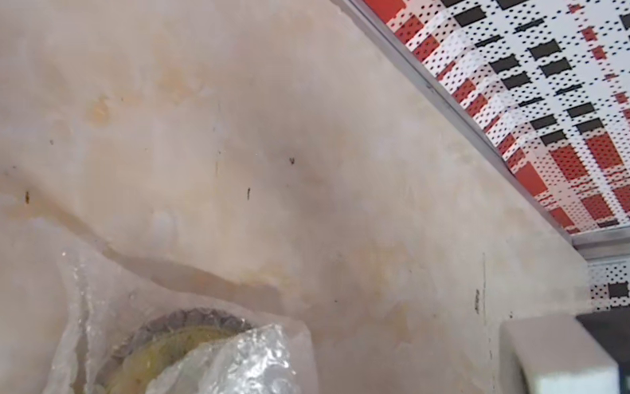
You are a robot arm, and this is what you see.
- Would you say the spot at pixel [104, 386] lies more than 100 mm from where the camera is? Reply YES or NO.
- YES.
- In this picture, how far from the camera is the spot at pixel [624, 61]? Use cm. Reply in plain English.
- Along the camera's viewing axis, the spot at pixel [624, 61] is 59.7 cm out.
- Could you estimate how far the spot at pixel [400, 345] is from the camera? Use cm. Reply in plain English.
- Relative to the camera, the spot at pixel [400, 345] sits at a depth of 39.4 cm.
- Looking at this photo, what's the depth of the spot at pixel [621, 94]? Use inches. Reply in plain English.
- The range from the camera to the spot at pixel [621, 94] is 25.2 in.
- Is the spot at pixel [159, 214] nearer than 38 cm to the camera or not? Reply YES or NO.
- YES.
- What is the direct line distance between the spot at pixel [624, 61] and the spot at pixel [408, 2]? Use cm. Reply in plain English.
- The real-world distance between the spot at pixel [624, 61] and the spot at pixel [408, 2] is approximately 21.5 cm.
